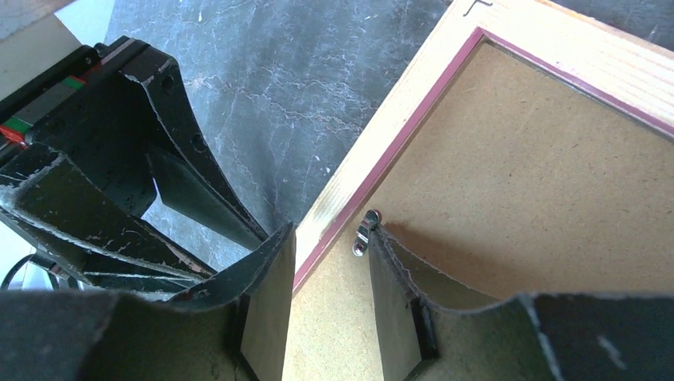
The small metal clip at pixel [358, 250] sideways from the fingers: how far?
Right by 1.3 centimeters
